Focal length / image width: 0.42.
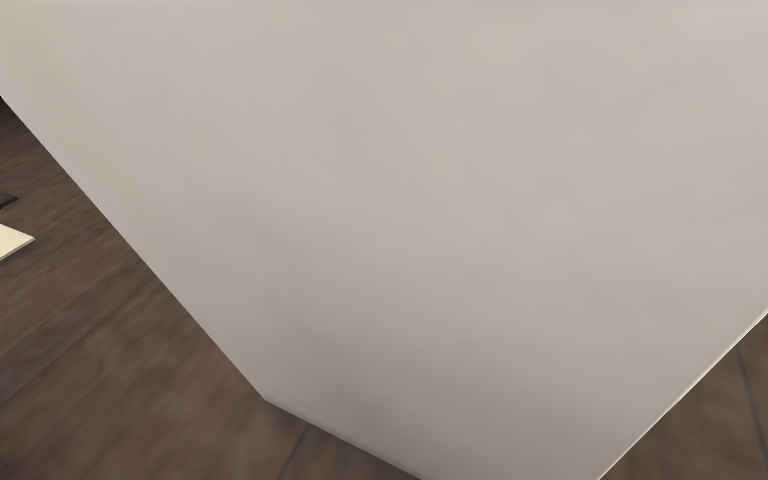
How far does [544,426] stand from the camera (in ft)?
0.589

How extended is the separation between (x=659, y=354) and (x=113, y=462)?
61.4 cm

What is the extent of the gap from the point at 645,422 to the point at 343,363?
175 mm

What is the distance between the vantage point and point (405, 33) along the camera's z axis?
0.082 meters

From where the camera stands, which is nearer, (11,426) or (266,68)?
(266,68)

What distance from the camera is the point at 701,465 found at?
36.1cm

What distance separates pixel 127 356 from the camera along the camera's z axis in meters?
0.572

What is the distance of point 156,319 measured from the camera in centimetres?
62.5

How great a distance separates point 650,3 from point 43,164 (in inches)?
72.08

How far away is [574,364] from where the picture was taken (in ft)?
0.445

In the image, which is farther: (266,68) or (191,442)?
(191,442)

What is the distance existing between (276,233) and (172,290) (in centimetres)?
21.1

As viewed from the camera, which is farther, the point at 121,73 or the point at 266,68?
the point at 121,73

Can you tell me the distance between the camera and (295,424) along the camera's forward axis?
0.451m

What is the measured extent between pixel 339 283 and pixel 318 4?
0.394 feet

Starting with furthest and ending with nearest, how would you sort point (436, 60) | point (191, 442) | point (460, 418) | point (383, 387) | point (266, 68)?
point (191, 442), point (383, 387), point (460, 418), point (266, 68), point (436, 60)

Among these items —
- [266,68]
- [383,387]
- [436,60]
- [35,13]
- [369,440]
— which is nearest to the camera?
[436,60]

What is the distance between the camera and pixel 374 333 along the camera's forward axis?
19.4cm

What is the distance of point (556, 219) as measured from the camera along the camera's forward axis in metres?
0.097

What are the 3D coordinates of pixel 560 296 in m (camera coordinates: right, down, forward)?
(0.060, 0.019, 0.115)

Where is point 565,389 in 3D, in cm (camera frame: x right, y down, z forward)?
(7.9, 6.5, 14.9)

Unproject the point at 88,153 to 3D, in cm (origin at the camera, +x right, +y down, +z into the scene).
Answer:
(-17.4, -5.1, 20.1)

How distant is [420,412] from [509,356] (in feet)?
0.401
